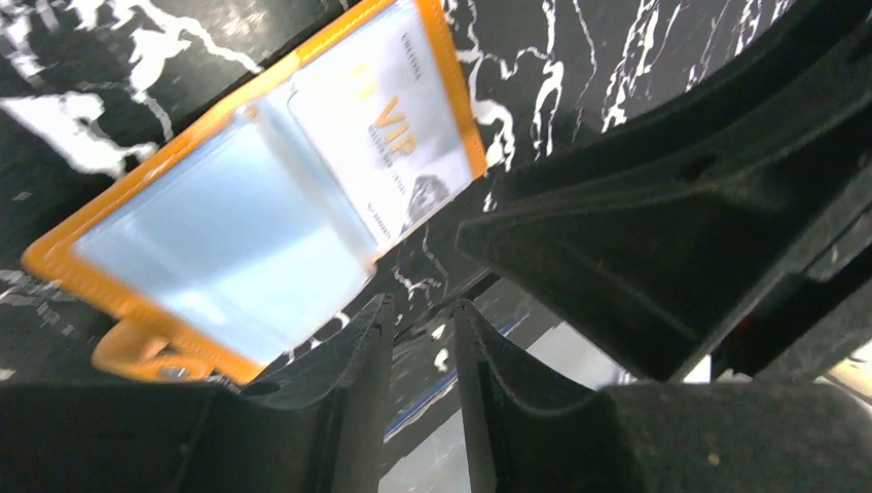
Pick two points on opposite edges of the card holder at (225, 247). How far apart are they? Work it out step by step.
Real span ≈ 17.0 cm
Edge pixels: (95, 347), (459, 70)
Span in pixels = √((459 − 95)² + (347 − 70)²) = 457 px
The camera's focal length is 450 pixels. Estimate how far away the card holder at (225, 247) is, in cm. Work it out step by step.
Distance = focal length × real span / span in pixels = 450 × 17.0 / 457 = 16.7 cm
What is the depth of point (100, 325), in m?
0.156
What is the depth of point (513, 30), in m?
0.201
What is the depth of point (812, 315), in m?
0.104
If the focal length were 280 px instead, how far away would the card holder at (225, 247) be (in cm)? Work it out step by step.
Distance = focal length × real span / span in pixels = 280 × 17.0 / 457 = 10.4 cm
